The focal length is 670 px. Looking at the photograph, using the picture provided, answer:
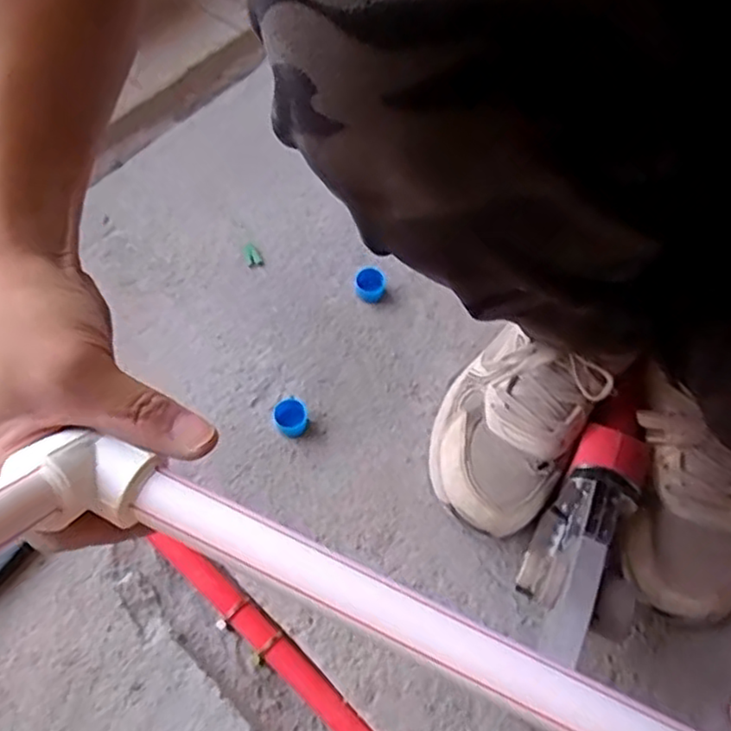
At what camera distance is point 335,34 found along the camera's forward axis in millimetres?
184

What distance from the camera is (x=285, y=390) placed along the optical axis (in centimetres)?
60.5

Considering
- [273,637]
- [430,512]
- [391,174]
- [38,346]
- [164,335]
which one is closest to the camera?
[391,174]

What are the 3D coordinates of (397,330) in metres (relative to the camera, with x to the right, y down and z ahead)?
(0.030, -0.033, 0.645)

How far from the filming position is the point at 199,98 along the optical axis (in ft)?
2.760

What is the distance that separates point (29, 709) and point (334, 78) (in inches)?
18.84

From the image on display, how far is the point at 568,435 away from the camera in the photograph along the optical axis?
0.519 m

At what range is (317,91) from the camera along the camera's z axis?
0.200 metres

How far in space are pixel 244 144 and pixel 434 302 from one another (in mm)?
284

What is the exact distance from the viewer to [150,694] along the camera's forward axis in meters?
0.477

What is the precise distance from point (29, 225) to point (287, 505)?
31.5 cm

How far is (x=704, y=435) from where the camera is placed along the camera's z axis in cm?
50.0

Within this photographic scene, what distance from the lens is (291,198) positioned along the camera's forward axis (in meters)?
0.716

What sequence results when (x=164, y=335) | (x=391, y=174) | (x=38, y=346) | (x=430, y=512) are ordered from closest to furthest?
1. (x=391, y=174)
2. (x=38, y=346)
3. (x=430, y=512)
4. (x=164, y=335)

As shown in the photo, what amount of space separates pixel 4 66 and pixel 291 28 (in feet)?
0.618

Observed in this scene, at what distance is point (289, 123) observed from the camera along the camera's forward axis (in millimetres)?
227

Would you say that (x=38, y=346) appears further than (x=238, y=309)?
No

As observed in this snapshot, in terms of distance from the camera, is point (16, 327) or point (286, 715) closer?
point (16, 327)

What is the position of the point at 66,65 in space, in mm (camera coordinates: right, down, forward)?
(-147, -148, 331)

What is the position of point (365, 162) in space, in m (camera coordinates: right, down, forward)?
(0.000, -0.065, 0.218)

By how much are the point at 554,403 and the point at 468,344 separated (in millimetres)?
136

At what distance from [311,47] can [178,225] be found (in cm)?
53.5

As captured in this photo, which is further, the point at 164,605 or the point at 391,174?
the point at 164,605
